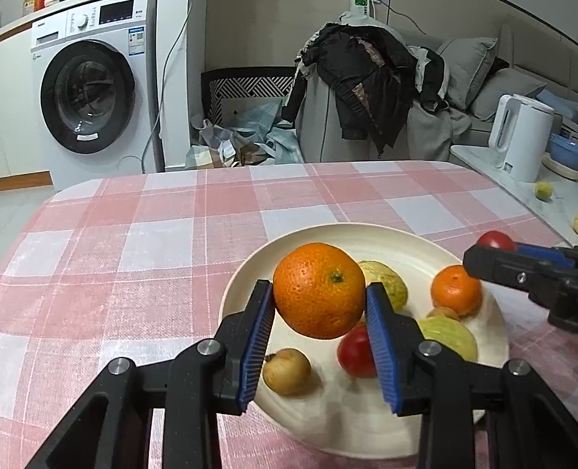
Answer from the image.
Question: Tell me the distance from the viewpoint to pixel (125, 42).
Answer: ~91.7 centimetres

Question: Which object has the greater depth, the orange at pixel (319, 290) or pixel (473, 101)?
Answer: pixel (473, 101)

Question: What's the camera depth reading for pixel (125, 105)?
Answer: ~104.5 centimetres

Question: What is the depth value of pixel (526, 26)?
Answer: ~136.0 centimetres

Question: From this vantage point, how far off is pixel (232, 127)?
Answer: ~153.6 centimetres

Question: What's the depth of pixel (195, 157) in this frame?
Answer: ~122.4 centimetres

Question: What is the Euclidean distance between the orange at pixel (319, 290) and pixel (195, 157)?
Answer: ~123.1 centimetres

Question: How much distance separates the camera from pixel (244, 272)?
Answer: ~22.4 centimetres

